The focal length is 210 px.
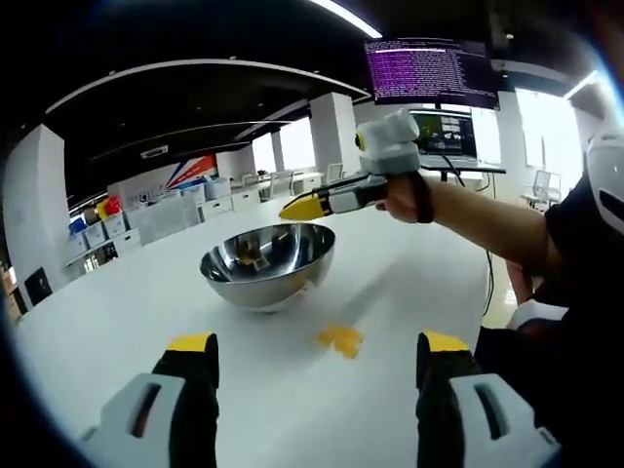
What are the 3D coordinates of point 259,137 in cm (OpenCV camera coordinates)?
(-182.8, -309.0, 566.8)

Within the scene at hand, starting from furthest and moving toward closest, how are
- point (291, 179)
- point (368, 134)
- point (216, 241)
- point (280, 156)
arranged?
point (280, 156)
point (291, 179)
point (216, 241)
point (368, 134)

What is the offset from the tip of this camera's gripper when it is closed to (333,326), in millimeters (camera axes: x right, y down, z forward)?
(21, 61, 120)

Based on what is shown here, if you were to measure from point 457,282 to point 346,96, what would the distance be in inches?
193.93

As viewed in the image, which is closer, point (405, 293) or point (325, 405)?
point (325, 405)

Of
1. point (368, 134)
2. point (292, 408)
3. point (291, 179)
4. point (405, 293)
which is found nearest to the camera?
point (292, 408)

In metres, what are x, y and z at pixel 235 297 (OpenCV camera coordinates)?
(-0.096, 0.069, 0.217)

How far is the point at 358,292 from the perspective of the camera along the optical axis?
0.30 m

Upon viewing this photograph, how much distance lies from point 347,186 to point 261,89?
4369 millimetres

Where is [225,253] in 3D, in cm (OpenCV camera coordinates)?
(-15.7, 2.5, 32.2)

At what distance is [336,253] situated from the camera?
442mm

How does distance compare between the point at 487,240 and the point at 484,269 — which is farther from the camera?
the point at 484,269

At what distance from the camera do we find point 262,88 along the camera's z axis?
3214mm

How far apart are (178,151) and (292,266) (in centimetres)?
728.2

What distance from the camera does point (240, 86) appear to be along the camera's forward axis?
2887 millimetres

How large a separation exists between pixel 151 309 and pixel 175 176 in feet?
25.29

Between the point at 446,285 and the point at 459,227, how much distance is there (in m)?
0.10

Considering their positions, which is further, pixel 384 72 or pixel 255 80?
pixel 255 80

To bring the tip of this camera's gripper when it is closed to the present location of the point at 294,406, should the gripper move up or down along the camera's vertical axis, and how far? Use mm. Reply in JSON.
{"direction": "down", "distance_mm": 105}

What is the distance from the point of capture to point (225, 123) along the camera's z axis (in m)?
4.49

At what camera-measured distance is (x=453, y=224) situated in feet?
0.78

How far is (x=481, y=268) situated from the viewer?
290mm

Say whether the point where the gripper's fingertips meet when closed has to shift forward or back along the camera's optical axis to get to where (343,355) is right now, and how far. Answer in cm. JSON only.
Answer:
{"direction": "forward", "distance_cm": 7.5}

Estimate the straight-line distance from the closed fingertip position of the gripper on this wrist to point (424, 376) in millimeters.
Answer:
76

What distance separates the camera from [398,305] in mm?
260

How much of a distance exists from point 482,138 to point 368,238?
3926 millimetres

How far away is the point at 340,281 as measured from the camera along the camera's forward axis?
13.41 inches
